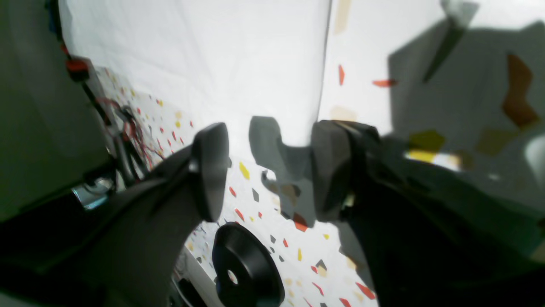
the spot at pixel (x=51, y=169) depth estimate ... 585 millimetres
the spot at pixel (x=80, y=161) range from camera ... 626 millimetres
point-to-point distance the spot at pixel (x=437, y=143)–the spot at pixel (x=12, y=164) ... 807 millimetres
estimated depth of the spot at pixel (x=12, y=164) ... 525 millimetres
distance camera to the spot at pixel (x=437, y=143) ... 81 millimetres
